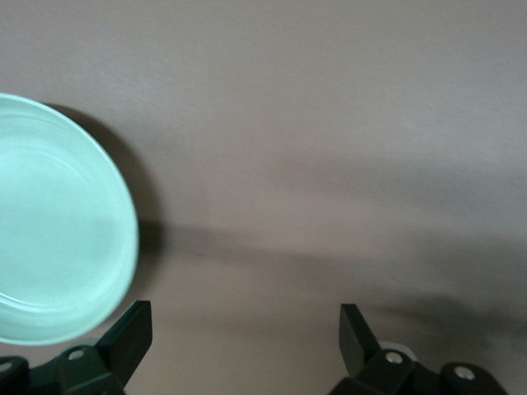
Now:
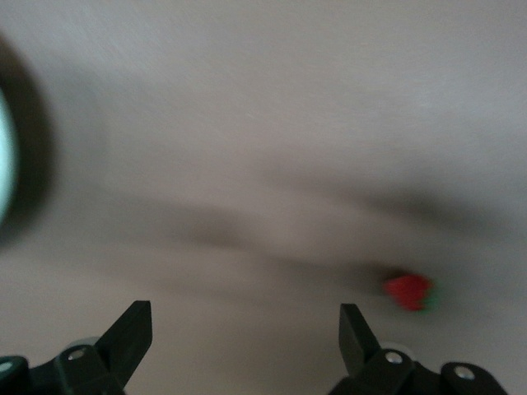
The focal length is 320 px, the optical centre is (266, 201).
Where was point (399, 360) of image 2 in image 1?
on the gripper
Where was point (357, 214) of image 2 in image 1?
[443, 255]
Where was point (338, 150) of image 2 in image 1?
[420, 200]
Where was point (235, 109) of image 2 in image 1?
[324, 177]
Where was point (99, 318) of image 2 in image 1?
[211, 374]
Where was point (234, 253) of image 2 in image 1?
[331, 302]
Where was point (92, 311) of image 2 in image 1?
[205, 368]
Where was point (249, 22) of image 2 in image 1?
[331, 103]
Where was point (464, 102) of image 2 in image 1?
out of view
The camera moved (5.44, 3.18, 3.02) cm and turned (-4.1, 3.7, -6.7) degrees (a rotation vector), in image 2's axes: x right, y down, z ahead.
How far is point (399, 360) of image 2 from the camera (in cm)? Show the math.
In image 1: it moves with the camera, so can't triangulate
Depth by eye ≈ 10.2 cm
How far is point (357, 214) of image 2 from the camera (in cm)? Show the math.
In image 1: (443, 255)
Lens distortion: small
With the camera's turn undone = (443, 255) rotated by (4.1, -3.7, 6.7) degrees = (409, 249)
Parallax in x = 409 - 357 = 52 px
Pixels from centre = 409 - 266 = 143 px
Depth = (focal length · move right - pixels from centre · move ahead) / parallax = (320 · 5.44 - 143 · 3.02) / 52 = (1740.8 - 431.86) / 52 = 1308.94 / 52 = 25.2 cm
